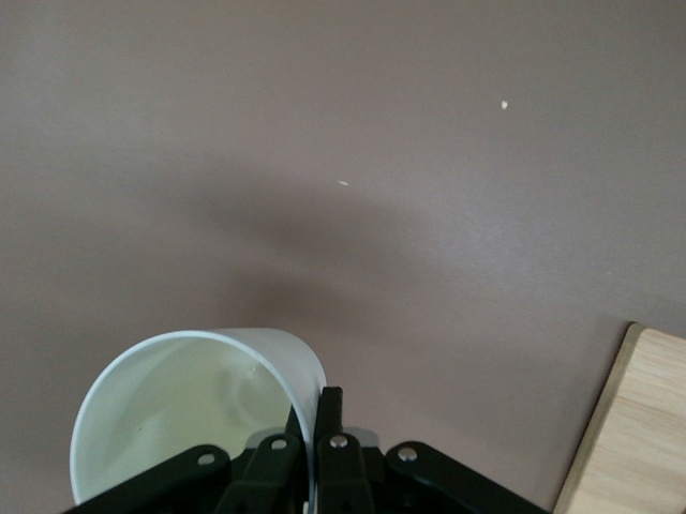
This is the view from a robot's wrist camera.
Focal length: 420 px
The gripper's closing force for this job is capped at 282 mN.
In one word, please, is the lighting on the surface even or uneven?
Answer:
Uneven
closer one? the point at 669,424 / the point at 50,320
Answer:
the point at 669,424
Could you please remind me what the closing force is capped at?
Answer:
282 mN
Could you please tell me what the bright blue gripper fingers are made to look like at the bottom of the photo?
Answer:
The gripper fingers are actually black, not bright blue.
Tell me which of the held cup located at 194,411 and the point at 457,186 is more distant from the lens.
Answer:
the point at 457,186
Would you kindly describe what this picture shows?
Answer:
A black gripper holds a white cup over a plain grey-brown surface, with the corner of a light wooden board at the right.
